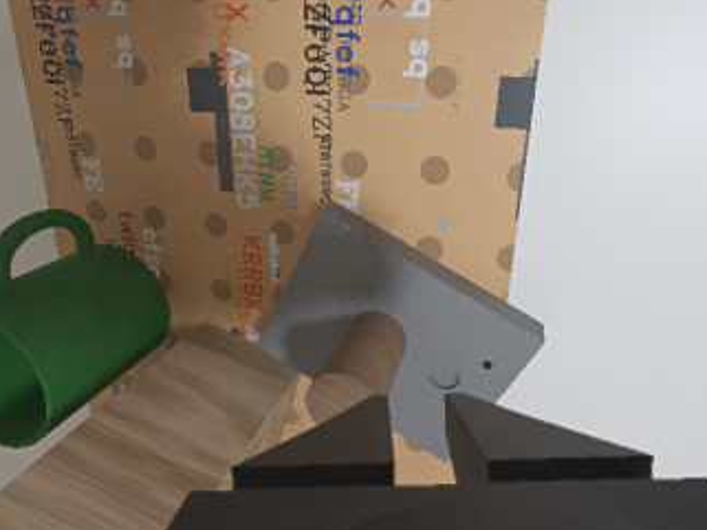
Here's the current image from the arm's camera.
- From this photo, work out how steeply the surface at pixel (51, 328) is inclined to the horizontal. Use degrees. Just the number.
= 90
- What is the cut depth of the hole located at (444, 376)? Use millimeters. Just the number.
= 3
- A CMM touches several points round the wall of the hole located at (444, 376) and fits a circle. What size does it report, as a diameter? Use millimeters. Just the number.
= 16
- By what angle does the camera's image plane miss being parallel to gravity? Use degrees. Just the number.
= 62
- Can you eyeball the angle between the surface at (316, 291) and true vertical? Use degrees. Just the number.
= 90
